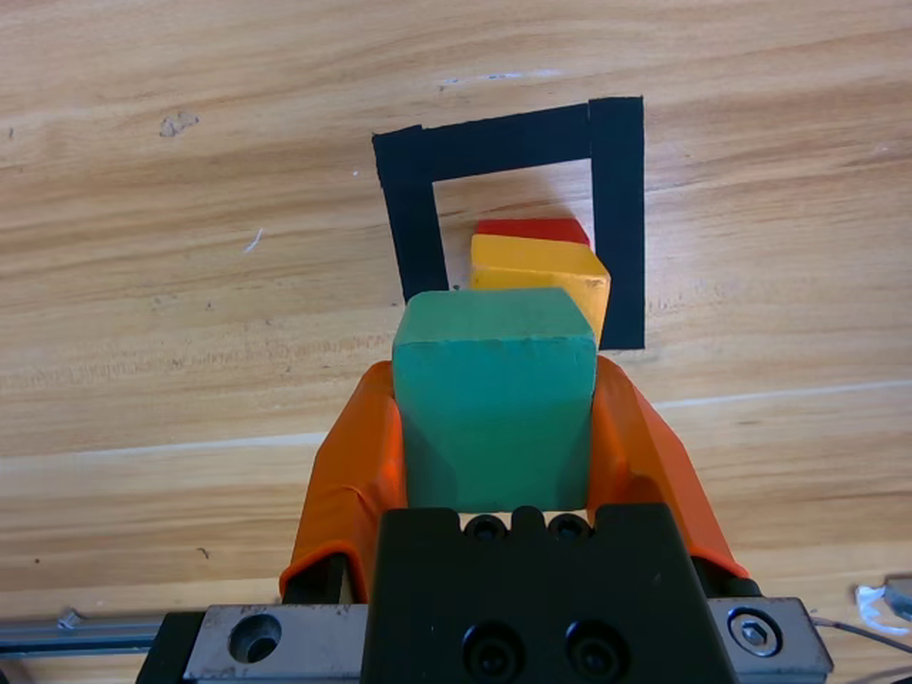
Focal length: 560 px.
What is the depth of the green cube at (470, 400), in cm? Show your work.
Actual size ≈ 4.2 cm
Edge pixels: (397, 402), (592, 398)
Size in the image = √((592 − 397)² + (402 − 398)²) = 195 px
Depth = focal length × actual size / size in the image = 560 × 4.2 / 195 = 12.1 cm
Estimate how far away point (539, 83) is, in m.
0.20
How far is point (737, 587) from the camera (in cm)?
8.0
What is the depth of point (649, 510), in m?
0.08
